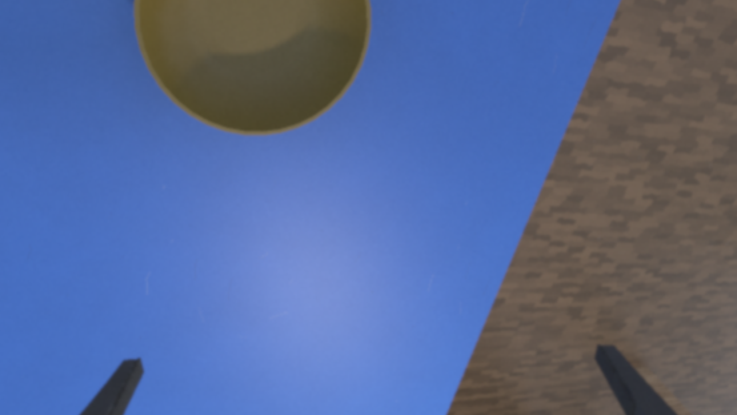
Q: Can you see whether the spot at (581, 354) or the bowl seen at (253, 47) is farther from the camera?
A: The spot at (581, 354).
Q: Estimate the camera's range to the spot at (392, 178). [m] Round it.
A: 0.5 m.
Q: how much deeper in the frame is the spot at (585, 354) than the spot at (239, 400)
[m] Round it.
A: 1.6 m.
